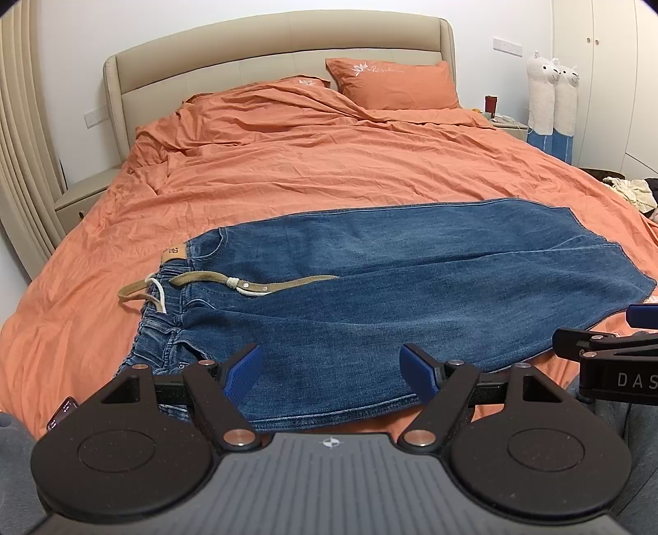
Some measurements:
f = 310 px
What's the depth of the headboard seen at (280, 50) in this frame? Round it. roughly 127 cm
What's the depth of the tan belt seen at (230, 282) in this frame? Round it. roughly 46 cm
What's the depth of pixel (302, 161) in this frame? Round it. roughly 86 cm
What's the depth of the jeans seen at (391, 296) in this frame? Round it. roughly 41 cm
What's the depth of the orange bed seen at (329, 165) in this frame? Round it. roughly 82 cm
